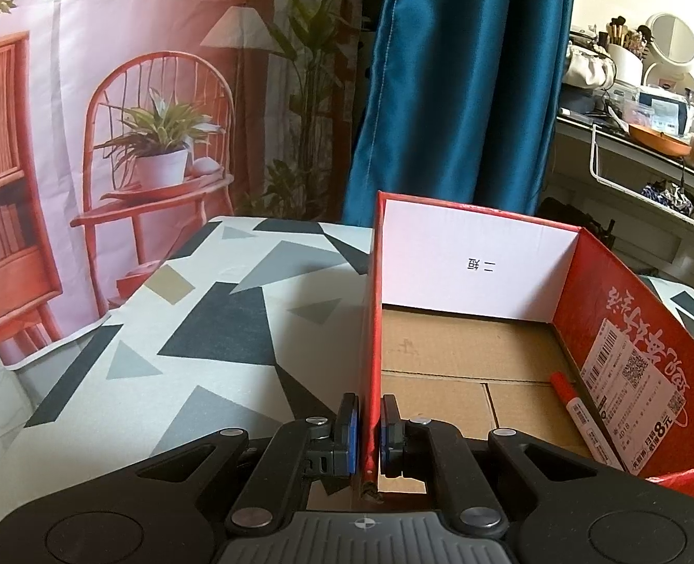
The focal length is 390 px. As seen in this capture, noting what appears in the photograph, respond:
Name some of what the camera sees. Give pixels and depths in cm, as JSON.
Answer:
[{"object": "red-capped marker", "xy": [581, 417], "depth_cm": 23.6}, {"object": "red cardboard box", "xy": [628, 335], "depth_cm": 23.0}]

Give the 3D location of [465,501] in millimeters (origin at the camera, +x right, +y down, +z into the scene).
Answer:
(21, 39, 59)

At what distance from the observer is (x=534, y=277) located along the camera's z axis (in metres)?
0.34

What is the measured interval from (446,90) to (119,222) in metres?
0.71

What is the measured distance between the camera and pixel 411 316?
1.206 ft

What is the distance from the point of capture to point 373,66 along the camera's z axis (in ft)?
2.10

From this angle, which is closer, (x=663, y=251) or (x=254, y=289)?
(x=254, y=289)

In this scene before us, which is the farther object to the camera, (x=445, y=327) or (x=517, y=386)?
(x=445, y=327)

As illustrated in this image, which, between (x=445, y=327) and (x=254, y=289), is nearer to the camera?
(x=445, y=327)

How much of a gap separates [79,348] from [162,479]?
802 millimetres

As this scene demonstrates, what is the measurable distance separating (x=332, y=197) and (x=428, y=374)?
1.05 m

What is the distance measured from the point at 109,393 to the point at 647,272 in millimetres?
1406

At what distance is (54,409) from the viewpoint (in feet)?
0.73

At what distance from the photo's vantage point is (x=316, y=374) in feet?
0.99

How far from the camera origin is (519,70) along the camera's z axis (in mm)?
619

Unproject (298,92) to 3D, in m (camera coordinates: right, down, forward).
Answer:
(-0.142, -0.539, 0.992)

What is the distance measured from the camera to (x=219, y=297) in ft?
1.26

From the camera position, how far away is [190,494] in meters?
0.06
